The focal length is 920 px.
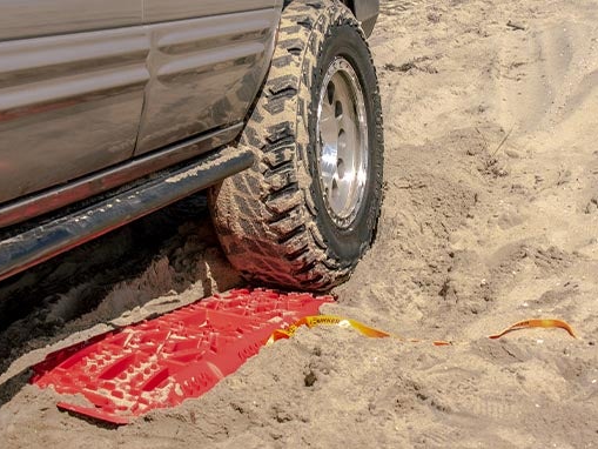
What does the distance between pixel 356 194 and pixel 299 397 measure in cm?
164

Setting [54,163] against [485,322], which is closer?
[54,163]

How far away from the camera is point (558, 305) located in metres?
3.33

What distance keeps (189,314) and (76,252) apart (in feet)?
2.44

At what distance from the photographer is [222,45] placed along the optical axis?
3126 millimetres

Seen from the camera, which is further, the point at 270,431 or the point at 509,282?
the point at 509,282

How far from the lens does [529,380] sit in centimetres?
264

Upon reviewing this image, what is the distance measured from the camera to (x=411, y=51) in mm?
7554

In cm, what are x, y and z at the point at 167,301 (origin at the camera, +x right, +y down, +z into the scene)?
(-52, 30, 361)

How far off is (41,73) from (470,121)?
3927 millimetres

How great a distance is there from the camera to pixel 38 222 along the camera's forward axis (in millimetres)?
2504

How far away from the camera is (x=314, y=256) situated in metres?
3.56

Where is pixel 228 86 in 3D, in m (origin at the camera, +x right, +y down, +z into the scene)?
(-0.25, -0.48, 3.21)

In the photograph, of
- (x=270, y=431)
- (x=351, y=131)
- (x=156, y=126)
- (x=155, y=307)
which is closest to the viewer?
(x=270, y=431)

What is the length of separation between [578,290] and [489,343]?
0.63 m

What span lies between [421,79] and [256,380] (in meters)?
4.54

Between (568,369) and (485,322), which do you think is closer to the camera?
(568,369)

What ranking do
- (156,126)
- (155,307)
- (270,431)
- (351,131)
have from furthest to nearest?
(351,131) > (155,307) > (156,126) > (270,431)

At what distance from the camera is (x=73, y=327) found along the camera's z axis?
3204 millimetres

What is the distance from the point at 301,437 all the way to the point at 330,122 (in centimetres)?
194

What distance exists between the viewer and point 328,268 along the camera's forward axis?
12.1 feet

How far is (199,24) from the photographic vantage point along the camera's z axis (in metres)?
2.95

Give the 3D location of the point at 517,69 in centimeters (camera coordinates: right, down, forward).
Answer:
(159, -112, 669)
